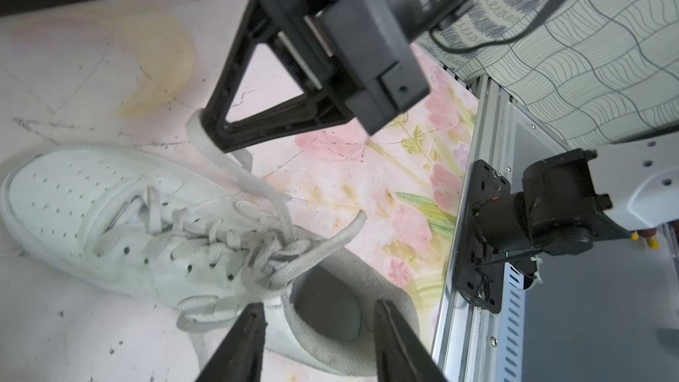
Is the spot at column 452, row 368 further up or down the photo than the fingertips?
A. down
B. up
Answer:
A
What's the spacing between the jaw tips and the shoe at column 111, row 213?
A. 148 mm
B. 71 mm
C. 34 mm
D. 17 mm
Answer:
A
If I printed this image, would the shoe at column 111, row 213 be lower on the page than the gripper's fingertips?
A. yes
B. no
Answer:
B
